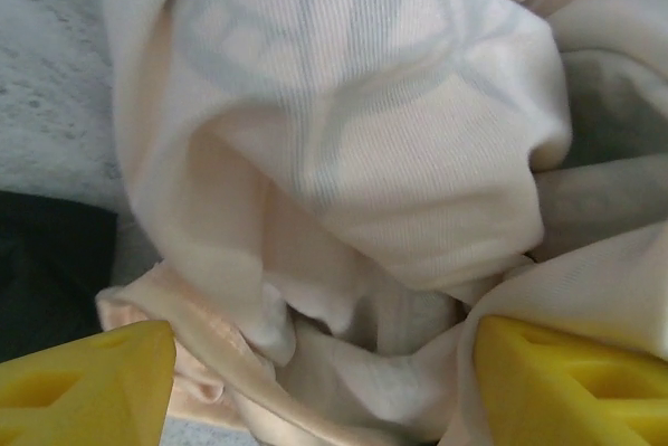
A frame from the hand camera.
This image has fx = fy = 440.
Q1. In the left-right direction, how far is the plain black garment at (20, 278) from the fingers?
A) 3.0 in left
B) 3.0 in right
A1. A

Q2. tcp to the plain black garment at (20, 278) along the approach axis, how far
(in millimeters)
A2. 19 mm

